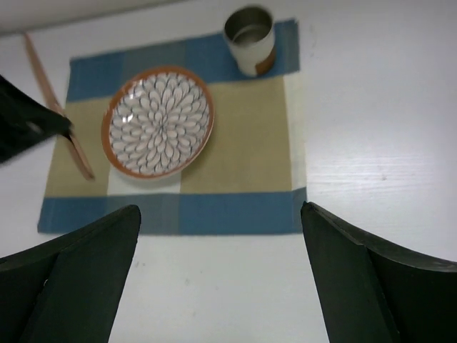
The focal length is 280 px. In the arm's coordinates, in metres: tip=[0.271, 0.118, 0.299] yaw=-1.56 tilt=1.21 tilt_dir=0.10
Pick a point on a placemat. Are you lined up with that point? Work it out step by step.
Placemat: at (243, 186)
Going straight down, the gripper lands at: (273, 245)
Gap right in the picture ≈ -0.040 m
Gap up in the picture ≈ 0.089 m
Picture right, in the arm's axes = (cos(yaw), sin(yaw)) = (cos(-1.56), sin(-1.56)) = (0.011, -1.000)
Picture up, in the arm's axes = (-sin(yaw), cos(yaw)) = (1.000, 0.011)
Move = gap right × picture right + gap up × picture up = -0.040 × (0.011, -1.000) + 0.089 × (1.000, 0.011) = (0.089, 0.041) m
Target = tip + move = (0.271, 0.118) + (0.089, 0.041) = (0.360, 0.159) m
Length of the move = √(0.089² + 0.041²) = 0.098 m
Lined up (within 0.02 m)? 0.098 ≥ 0.02, so no
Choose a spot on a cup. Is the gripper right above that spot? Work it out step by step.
Cup: at (248, 28)
Going straight down, the gripper lands at: (273, 245)
Gap right in the picture ≈ -0.014 m
Gap up in the picture ≈ 0.338 m
Picture right, in the arm's axes = (cos(yaw), sin(yaw)) = (cos(-1.56), sin(-1.56)) = (0.011, -1.000)
Picture up, in the arm's axes = (-sin(yaw), cos(yaw)) = (1.000, 0.011)
Move = gap right × picture right + gap up × picture up = -0.014 × (0.011, -1.000) + 0.338 × (1.000, 0.011) = (0.338, 0.018) m
Target = tip + move = (0.271, 0.118) + (0.338, 0.018) = (0.609, 0.136) m
Length of the move = √(0.338² + 0.018²) = 0.338 m
Lined up (within 0.02 m)? 0.338 ≥ 0.02, so no
